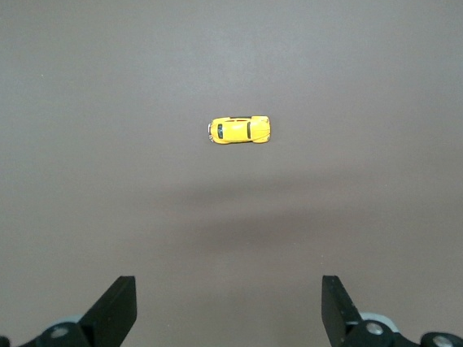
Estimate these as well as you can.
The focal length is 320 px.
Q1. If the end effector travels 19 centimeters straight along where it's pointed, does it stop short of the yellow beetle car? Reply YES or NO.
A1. YES

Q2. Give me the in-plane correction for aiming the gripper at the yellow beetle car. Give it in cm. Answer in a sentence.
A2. The sideways and vertical offset from the gripper's axis to the yellow beetle car is 2.5 centimeters to the left and 8.4 centimeters up.

